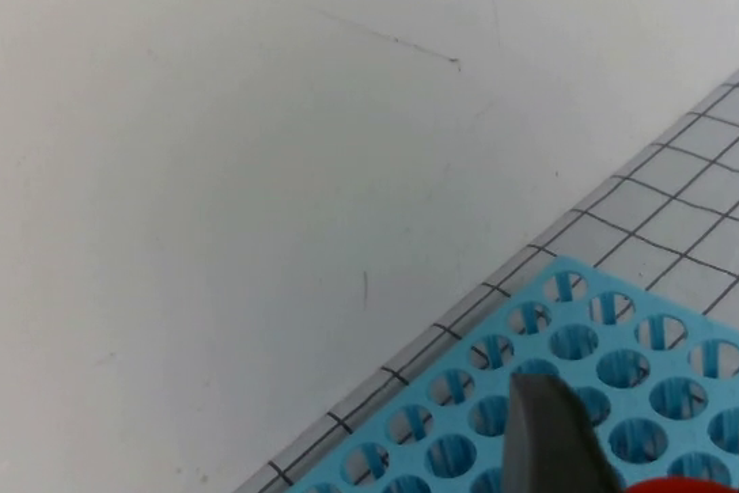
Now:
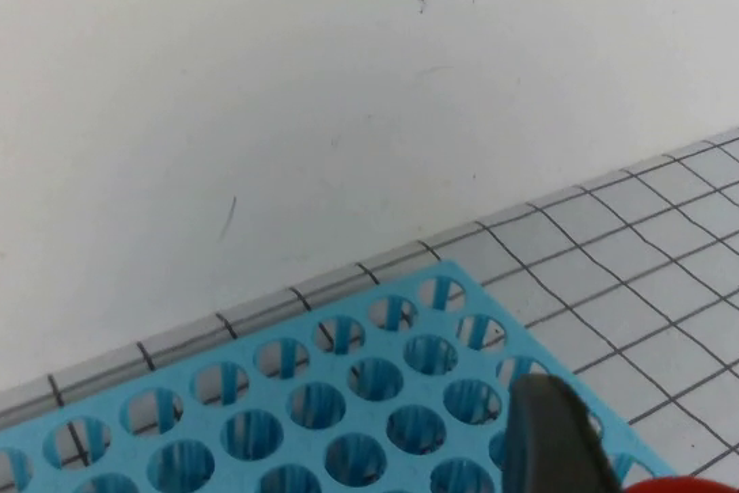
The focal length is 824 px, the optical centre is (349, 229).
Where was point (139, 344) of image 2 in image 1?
[329, 413]
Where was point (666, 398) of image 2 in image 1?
out of view
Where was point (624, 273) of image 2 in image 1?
[723, 206]
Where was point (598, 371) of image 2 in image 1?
[726, 303]
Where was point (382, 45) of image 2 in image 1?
[436, 101]
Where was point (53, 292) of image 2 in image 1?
[252, 395]
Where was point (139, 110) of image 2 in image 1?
[268, 230]
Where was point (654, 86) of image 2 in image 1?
[687, 32]
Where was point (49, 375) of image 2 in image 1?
[270, 462]
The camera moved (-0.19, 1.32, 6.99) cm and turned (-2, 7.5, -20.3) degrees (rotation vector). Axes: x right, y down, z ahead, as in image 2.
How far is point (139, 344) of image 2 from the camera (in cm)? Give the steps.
In image 1: (329, 413)
Lens distortion: small
Without the rotation = (329, 413) rotated by (2, -7.5, 20.3) degrees = (164, 349)
Shift in x = 164 − 139 = 25 px
Pixels from centre = 164 − 349 = -185 px
Depth = (focal length × move right − pixels from centre × move ahead) / shift = (824 × (-0.19) − (-185) × 6.99) / 25 = (-156.56 − (-1293.15)) / 25 = 1136.59 / 25 = 45.5 cm
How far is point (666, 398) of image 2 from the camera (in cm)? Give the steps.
In image 1: out of view, so can't triangulate
Depth ≈ 46.1 cm
